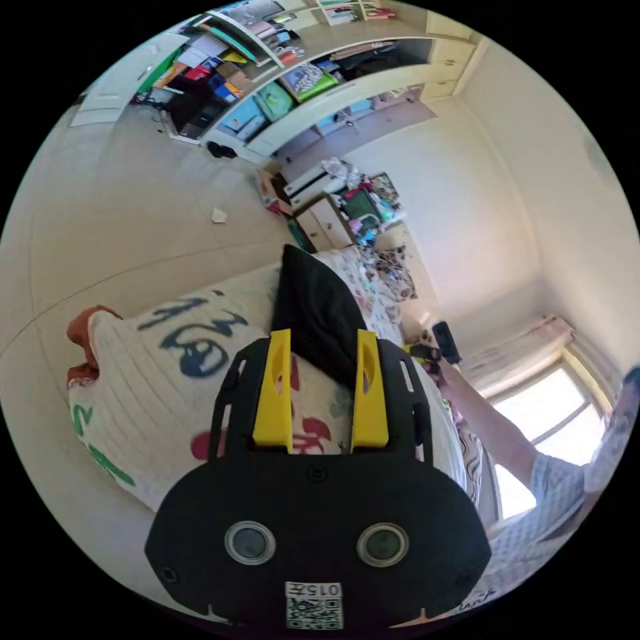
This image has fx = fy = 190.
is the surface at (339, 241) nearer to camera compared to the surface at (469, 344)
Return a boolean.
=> true
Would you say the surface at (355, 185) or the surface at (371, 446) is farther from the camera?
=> It would be the surface at (355, 185).
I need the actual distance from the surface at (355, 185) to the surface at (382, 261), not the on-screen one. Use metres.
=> About 1.12 m, straight-line.
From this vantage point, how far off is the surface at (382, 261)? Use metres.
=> 2.45 m.
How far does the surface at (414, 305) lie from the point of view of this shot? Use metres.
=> Looks like 2.90 m.
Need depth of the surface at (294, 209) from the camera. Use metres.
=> 2.36 m from the camera.
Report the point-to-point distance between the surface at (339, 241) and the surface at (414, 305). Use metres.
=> It comes to 1.62 m.
